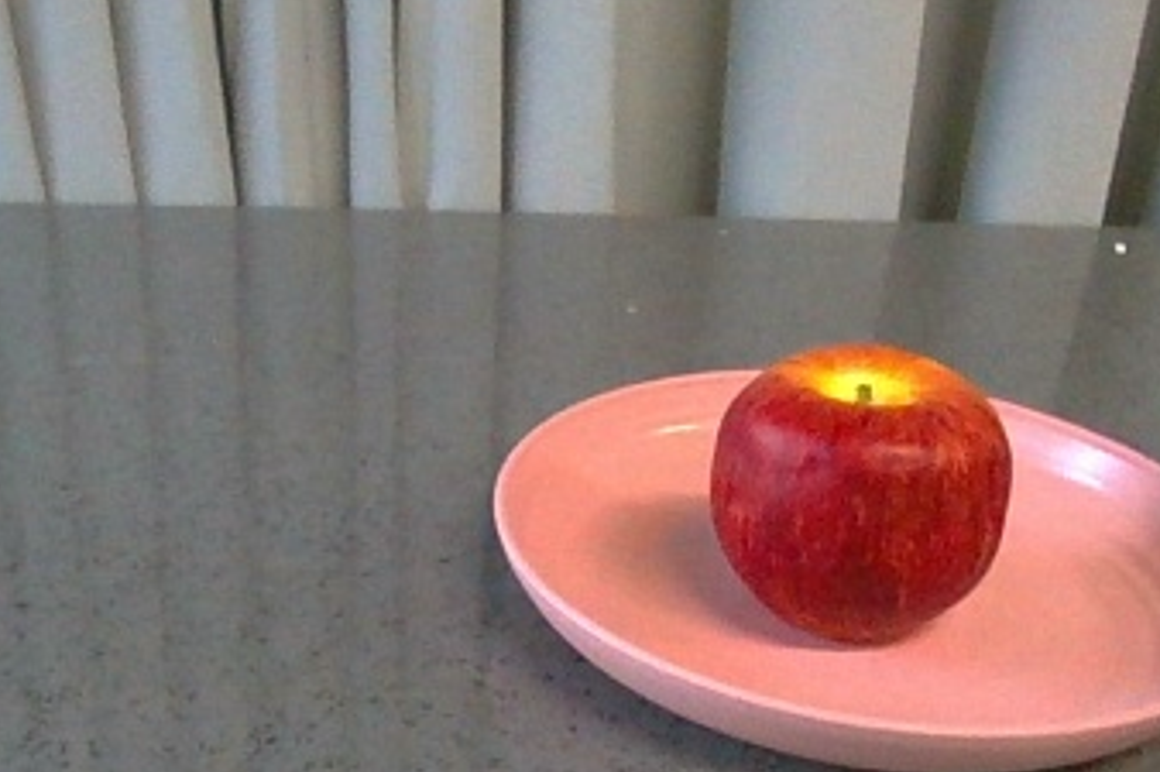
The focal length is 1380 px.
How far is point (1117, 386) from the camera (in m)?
0.530
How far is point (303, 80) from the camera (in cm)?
69.3
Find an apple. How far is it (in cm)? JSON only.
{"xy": [859, 458], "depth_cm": 30.8}
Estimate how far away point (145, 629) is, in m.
0.357
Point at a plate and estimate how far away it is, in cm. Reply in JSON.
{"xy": [1120, 612], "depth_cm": 35.5}
